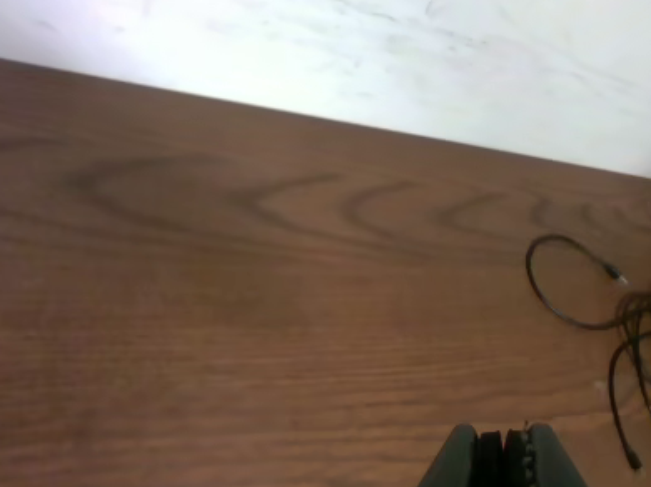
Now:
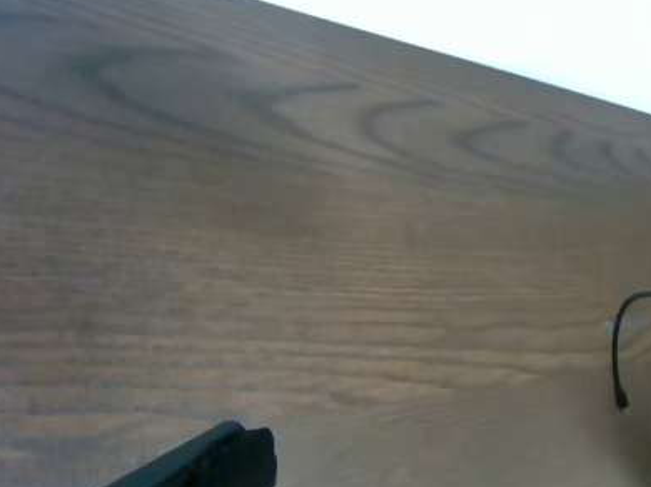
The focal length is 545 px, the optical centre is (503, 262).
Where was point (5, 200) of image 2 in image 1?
[4, 317]
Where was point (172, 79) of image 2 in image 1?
[163, 185]
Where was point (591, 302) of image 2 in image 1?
[582, 364]
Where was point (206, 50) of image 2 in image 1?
[195, 156]
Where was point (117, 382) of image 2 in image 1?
out of view
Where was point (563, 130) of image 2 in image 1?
[541, 198]
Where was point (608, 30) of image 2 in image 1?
[575, 104]
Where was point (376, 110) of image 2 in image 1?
[359, 197]
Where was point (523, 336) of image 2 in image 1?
[515, 404]
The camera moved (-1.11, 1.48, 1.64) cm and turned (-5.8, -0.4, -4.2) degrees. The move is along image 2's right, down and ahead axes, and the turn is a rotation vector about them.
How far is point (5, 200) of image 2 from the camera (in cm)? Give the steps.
Match in image 1: (4, 317)
Lens distortion: too large to triangulate
Depth ≈ 32.2 cm
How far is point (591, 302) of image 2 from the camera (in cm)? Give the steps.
Match in image 1: (582, 364)
Lens distortion: small
With the camera's turn undone = (582, 364) rotated by (5.8, 0.4, 4.2) degrees = (579, 313)
Parallax in x = 579 - 591 = -12 px
Pixels from centre = 579 - 503 = 76 px
Depth = (focal length * move right - pixels from centre * move ahead) / parallax = (545 * (-1.11) - 76 * 1.64) / (-12) = (-604.95 - 124.64) / (-12) = -729.59 / (-12) = 60.8 cm
